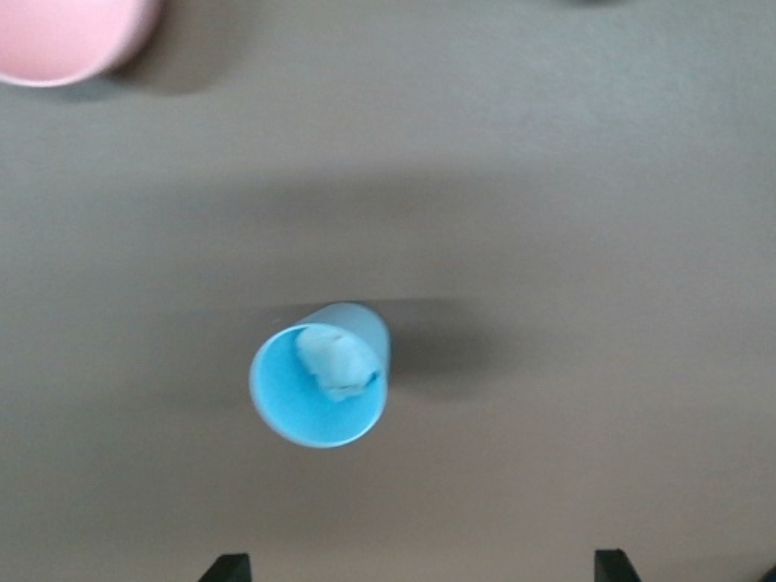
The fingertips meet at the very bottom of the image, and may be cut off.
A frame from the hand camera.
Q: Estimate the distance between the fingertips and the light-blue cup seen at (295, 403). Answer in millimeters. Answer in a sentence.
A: Right now, the light-blue cup seen at (295, 403) is 223 millimeters from the gripper tips.
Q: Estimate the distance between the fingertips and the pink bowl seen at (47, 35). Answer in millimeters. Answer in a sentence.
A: Right now, the pink bowl seen at (47, 35) is 365 millimeters from the gripper tips.
